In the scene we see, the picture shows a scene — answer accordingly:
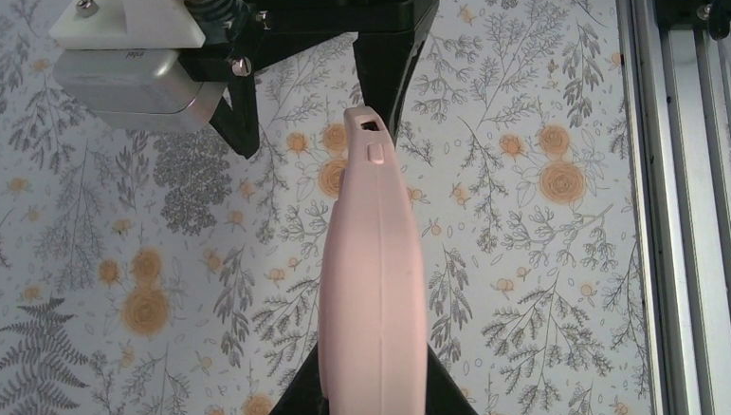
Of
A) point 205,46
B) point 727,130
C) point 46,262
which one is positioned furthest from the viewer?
point 46,262

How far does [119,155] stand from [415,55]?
1.208ft

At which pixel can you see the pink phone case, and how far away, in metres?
(374, 292), 0.064 metres

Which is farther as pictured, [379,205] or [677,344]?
[677,344]

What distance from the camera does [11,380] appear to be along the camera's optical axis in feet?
1.253

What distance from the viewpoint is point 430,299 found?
1.183ft

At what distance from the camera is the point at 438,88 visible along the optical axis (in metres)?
0.400

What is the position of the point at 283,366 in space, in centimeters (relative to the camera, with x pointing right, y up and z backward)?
(-7.2, -13.9, -36.1)

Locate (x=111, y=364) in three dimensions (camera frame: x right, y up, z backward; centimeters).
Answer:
(-23.5, -14.5, -37.6)

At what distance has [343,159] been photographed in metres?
0.387

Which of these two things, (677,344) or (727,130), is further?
(727,130)

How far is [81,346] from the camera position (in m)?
0.382

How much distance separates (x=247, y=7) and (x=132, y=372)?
1.220 ft

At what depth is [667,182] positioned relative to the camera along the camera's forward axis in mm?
360

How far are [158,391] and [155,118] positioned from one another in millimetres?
332

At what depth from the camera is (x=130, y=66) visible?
0.112 meters

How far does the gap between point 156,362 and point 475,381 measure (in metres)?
0.284

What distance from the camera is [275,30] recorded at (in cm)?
15.5
